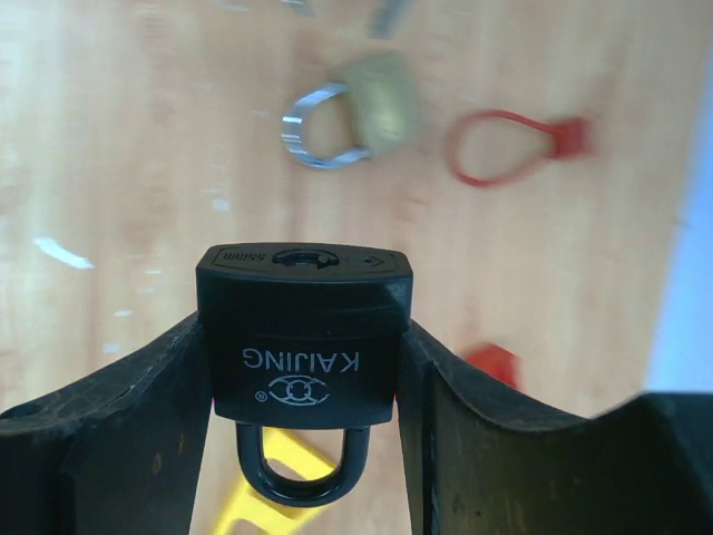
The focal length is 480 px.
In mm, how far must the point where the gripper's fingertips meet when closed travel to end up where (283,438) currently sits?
260

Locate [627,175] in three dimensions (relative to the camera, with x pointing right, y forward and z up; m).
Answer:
(0.271, 0.495, 0.092)

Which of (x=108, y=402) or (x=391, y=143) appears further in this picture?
(x=391, y=143)

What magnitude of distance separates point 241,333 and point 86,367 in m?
0.256

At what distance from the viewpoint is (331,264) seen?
13.1 cm

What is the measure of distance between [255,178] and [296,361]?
242 mm

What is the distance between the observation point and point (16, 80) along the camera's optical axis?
0.270 m

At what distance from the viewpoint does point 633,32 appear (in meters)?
0.460

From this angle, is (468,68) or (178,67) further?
(468,68)

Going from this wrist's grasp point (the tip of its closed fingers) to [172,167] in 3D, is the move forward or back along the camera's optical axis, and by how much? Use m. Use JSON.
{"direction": "forward", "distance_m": 0.168}

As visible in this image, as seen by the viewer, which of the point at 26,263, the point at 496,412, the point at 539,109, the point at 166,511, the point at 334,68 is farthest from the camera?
the point at 539,109

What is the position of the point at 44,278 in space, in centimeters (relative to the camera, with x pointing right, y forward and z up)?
(-20.4, 29.7, -0.7)

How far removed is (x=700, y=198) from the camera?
0.540 m

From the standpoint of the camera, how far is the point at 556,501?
0.164ft

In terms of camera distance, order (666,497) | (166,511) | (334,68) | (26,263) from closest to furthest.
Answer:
1. (666,497)
2. (166,511)
3. (26,263)
4. (334,68)

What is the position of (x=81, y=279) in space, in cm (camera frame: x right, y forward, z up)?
(-18.4, 30.6, -0.8)

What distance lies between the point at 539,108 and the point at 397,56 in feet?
0.485

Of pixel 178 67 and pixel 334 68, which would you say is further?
pixel 334 68

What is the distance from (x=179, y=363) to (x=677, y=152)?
57.6 cm

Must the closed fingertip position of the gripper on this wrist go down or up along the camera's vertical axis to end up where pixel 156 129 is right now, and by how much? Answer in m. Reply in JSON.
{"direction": "up", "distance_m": 0.109}

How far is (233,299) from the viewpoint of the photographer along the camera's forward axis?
11.9cm

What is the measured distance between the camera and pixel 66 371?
0.313 m

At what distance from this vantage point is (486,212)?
43.2 centimetres

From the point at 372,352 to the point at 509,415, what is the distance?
0.186 feet

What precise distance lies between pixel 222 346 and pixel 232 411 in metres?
0.022

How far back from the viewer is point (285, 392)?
5.05 inches

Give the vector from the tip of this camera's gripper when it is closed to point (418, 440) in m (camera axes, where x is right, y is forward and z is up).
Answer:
(0.029, -0.046, -0.020)
